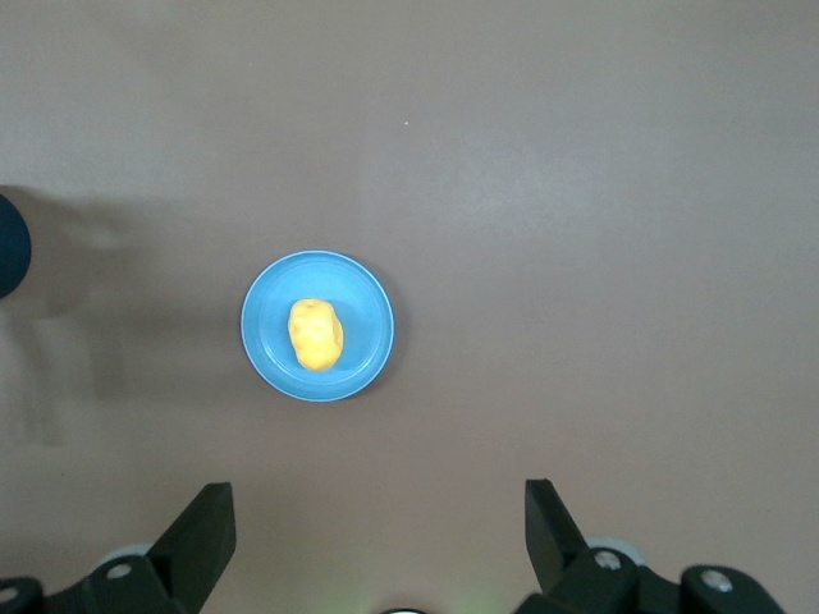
> Depth reading at the plate located at <328, 275>?
A. 0.648m
B. 0.425m
A
> Please work out how wide the plate located at <328, 275> is.
A. 0.199m
B. 0.140m
A
